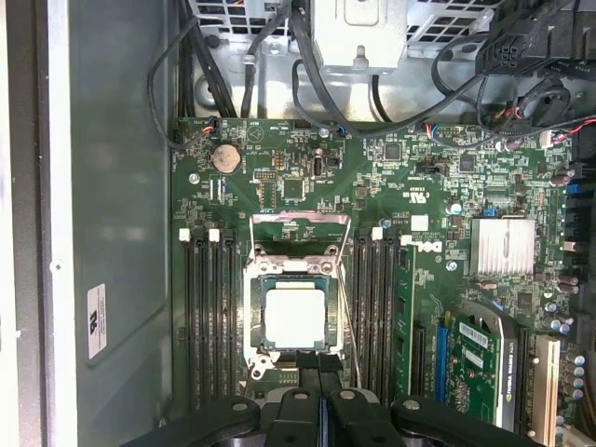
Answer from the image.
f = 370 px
### Tell me the distance from the camera to the cpu at (295, 318).
27.3cm

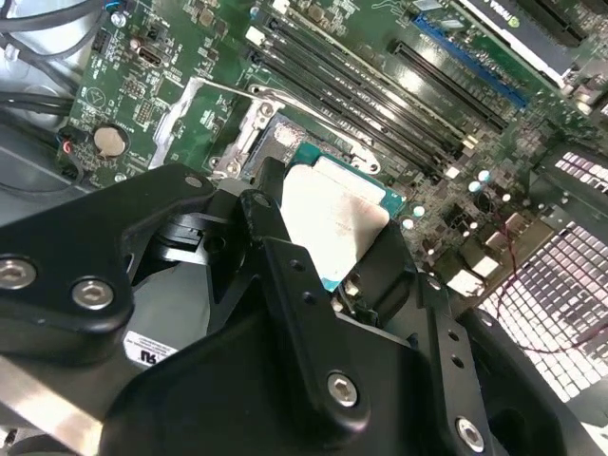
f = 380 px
### Tell me the distance from the camera to the cpu at (332, 218).
14.2cm

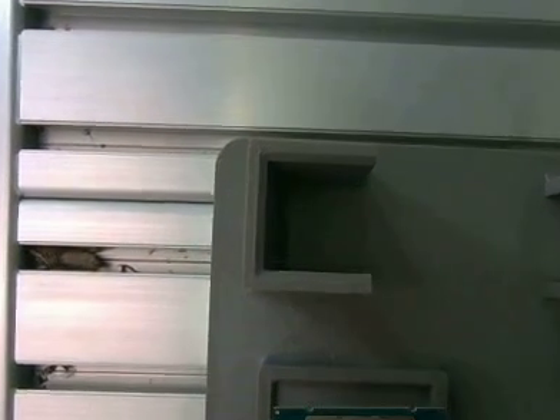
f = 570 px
### Tell me the distance from the camera to pixel (195, 320).
18.7cm

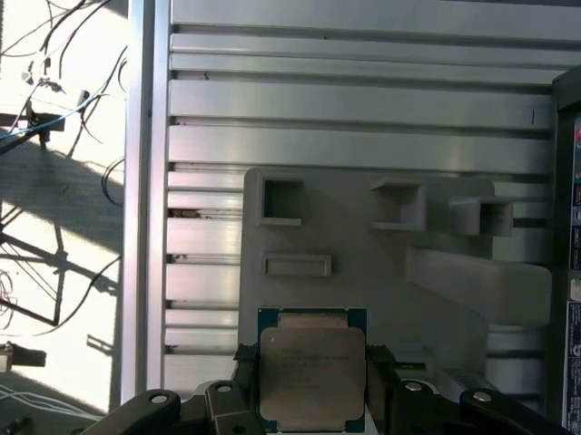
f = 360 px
### Tell me the distance from the camera to the cpu at (313, 366).
13.9cm

